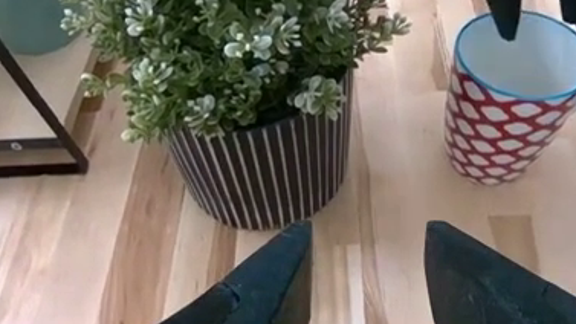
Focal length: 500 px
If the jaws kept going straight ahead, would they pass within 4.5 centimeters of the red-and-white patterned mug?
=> no
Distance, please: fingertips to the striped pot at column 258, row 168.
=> around 19.3 centimeters
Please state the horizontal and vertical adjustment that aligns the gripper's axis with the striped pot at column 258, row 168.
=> 5.3 centimeters left, 5.1 centimeters down
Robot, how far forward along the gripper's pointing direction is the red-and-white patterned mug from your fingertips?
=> around 18.7 centimeters
